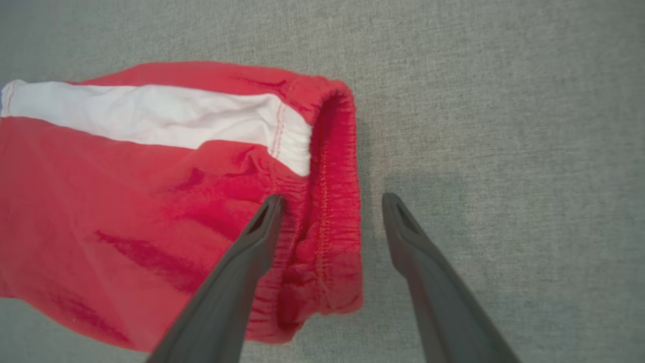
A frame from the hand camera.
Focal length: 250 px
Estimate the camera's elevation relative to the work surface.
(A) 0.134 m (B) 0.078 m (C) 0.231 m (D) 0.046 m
(A)
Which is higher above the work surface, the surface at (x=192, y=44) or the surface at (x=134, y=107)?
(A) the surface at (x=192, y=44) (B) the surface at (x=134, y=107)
(B)
